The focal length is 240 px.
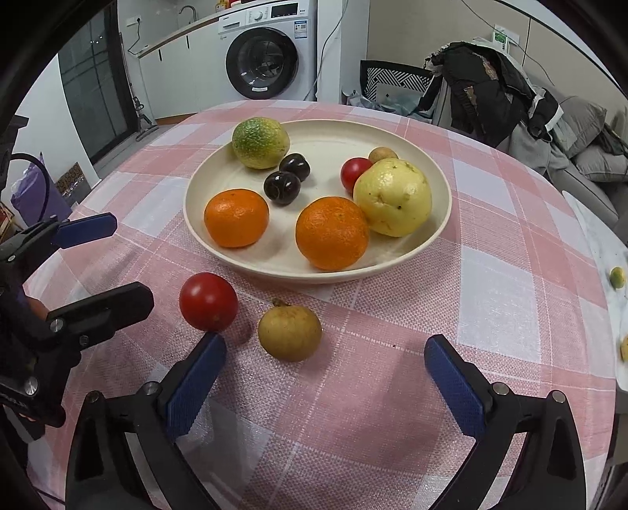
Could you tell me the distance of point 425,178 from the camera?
0.389ft

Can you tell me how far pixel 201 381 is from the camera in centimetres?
7.8

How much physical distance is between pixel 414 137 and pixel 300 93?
1.10m

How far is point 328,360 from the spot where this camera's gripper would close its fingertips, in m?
0.02

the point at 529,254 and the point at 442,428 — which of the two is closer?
the point at 442,428

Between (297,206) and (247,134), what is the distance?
77 mm

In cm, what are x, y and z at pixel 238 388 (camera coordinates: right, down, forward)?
(-4.2, 5.6, 10.0)

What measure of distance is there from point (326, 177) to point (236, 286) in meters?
0.11

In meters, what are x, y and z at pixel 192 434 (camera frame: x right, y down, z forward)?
(-0.065, 0.080, 0.084)

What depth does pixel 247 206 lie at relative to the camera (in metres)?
0.12

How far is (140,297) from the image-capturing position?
0.08 meters

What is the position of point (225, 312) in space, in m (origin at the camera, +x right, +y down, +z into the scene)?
(-0.045, 0.019, 0.101)

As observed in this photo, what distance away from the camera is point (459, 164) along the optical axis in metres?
0.22

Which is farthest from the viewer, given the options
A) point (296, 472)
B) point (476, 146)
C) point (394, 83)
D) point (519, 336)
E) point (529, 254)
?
point (394, 83)

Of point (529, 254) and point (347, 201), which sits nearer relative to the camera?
point (347, 201)

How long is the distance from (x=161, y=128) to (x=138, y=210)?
2.19m

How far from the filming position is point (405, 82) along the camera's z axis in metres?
1.13

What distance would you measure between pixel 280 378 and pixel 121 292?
0.08 meters

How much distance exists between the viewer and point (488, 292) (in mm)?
129

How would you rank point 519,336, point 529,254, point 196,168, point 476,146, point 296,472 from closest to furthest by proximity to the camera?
point 296,472
point 519,336
point 529,254
point 196,168
point 476,146

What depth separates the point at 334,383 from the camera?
0.337 feet

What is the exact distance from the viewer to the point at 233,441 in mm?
84

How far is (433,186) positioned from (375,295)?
0.10 metres

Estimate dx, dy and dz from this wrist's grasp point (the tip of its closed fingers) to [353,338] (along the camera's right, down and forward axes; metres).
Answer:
(0.013, -0.003, -0.013)

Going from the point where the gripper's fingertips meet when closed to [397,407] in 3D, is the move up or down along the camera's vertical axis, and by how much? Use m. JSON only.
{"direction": "down", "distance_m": 0.027}

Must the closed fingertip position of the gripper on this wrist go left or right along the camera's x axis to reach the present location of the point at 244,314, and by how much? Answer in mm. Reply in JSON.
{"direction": "left", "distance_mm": 45}

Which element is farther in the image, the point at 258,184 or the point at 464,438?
the point at 258,184
